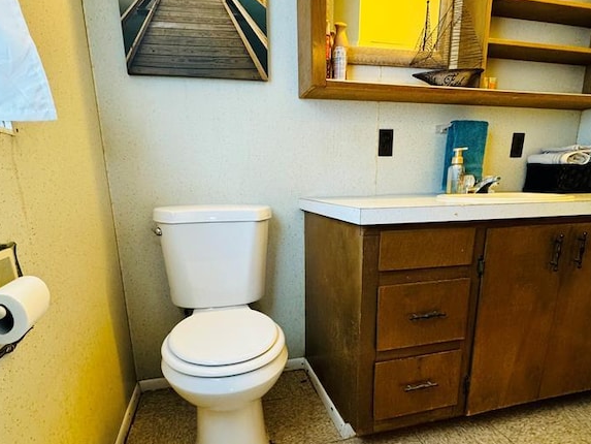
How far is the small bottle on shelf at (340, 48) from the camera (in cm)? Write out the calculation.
Edge pixels: (340, 22), (340, 81)
Physical size ≈ 23.0 cm
Apparent size = 81 - 22 = 59 px
Focal length ≈ 350 px
Depth = focal length * physical size / apparent size = 350 * 23.0 / 59 = 136.4 cm
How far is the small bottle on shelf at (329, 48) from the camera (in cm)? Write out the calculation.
Edge pixels: (330, 25), (329, 79)
Physical size ≈ 21.1 cm
Apparent size = sqrt((330 - 329)^2 + (79 - 25)^2) = 54 px
Depth = focal length * physical size / apparent size = 350 * 21.1 / 54 = 136.8 cm
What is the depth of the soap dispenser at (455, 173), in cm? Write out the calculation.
Edge pixels: (456, 148), (456, 194)
Physical size ≈ 20.4 cm
Apparent size = 194 - 148 = 46 px
Depth = focal length * physical size / apparent size = 350 * 20.4 / 46 = 155.2 cm
